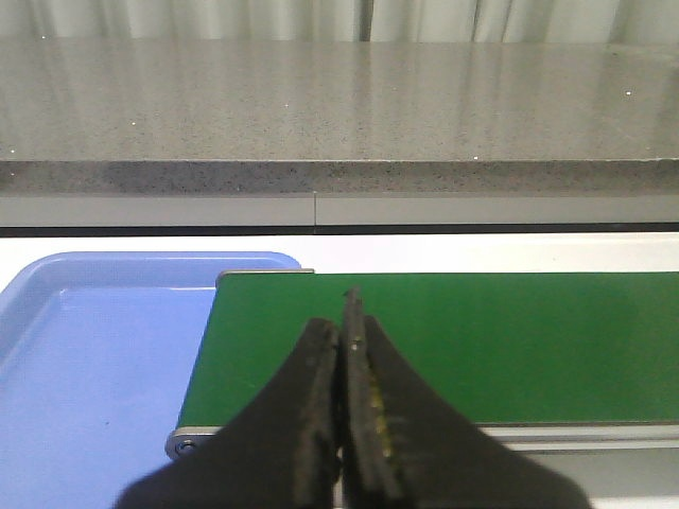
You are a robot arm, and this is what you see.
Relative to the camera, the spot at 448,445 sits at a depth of 7 centimeters.
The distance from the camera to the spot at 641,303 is 39 centimeters.
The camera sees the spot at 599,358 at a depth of 34 centimeters.
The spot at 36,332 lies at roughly 46 centimeters from the camera.
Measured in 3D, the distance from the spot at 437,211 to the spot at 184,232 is 29 centimeters.
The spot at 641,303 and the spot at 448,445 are 39 centimeters apart.
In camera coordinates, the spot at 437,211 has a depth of 59 centimeters.
